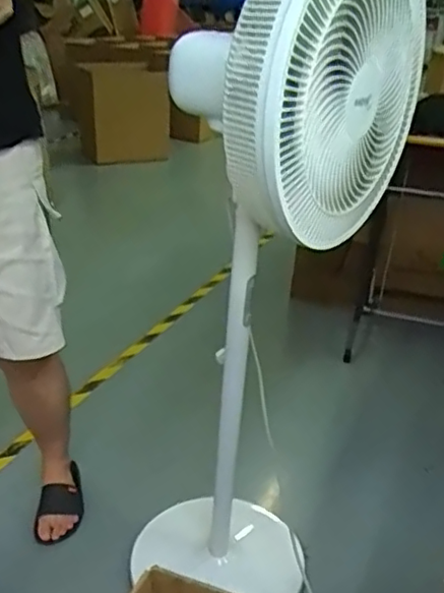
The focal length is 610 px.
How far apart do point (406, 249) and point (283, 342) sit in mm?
541

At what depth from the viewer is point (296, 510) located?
1.338 m

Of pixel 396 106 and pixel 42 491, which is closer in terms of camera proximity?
pixel 396 106

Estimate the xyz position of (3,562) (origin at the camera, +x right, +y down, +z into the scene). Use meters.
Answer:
(-0.459, 0.558, 1.234)

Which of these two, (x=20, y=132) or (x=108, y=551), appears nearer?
(x=20, y=132)

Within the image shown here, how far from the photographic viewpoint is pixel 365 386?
193.5 centimetres

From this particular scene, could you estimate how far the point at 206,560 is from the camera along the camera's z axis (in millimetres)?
1224

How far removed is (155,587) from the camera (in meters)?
0.837

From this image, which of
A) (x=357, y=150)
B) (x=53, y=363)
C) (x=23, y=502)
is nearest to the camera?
(x=357, y=150)

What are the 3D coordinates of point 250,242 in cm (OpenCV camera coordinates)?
(4.1, -7.4, 89.9)

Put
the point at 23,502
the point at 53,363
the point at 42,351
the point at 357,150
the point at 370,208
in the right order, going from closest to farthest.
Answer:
1. the point at 357,150
2. the point at 370,208
3. the point at 42,351
4. the point at 53,363
5. the point at 23,502

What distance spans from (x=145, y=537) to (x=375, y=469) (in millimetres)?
617

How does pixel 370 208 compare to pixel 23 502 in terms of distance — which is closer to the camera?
pixel 370 208

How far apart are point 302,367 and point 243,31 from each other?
149.0 cm

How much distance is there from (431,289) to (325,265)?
0.403 metres

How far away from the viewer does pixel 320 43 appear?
0.642 m

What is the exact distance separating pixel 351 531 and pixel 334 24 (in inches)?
40.50

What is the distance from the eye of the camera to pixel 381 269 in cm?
220.6

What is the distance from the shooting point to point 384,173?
87.8 cm

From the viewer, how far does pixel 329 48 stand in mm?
657

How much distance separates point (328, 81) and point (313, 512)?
973 mm

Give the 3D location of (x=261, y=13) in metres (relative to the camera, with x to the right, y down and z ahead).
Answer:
(0.041, -0.283, 0.670)

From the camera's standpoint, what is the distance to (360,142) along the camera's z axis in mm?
791
